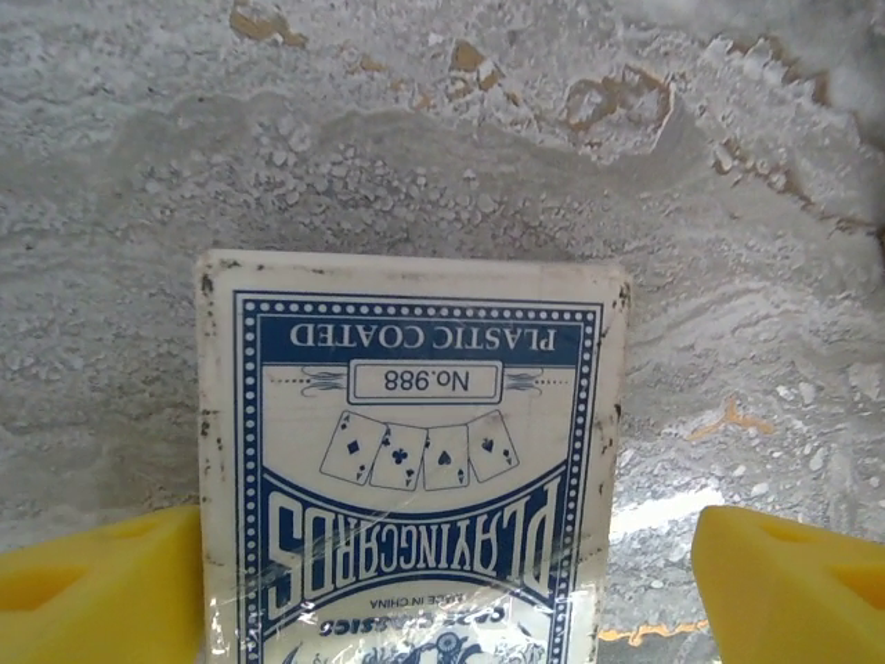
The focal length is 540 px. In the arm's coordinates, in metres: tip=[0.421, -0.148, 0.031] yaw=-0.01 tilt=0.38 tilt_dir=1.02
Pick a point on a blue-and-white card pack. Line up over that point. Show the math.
Blue-and-white card pack: at (410, 415)
Going straight down, the gripper lands at: (456, 537)
Offset right in the picture ≈ -0.008 m
Offset up in the picture ≈ 0.024 m
Picture right, in the arm's axes = (cos(yaw), sin(yaw)) = (cos(-0.01), sin(-0.01)) = (1.000, -0.010)
Picture up, in the arm's axes = (-sin(yaw), cos(yaw)) = (0.010, 1.000)
Move = offset right × picture right + offset up × picture up = -0.008 × (1.000, -0.010) + 0.024 × (0.010, 1.000) = (-0.008, 0.024) m
Goal = tip + move = (0.421, -0.148) + (-0.008, 0.024) = (0.413, -0.124) m
Length of the move = √((-0.008)² + 0.024²) = 0.025 m
Lined up already (within 0.02 m)? 0.025 ≥ 0.02, so no
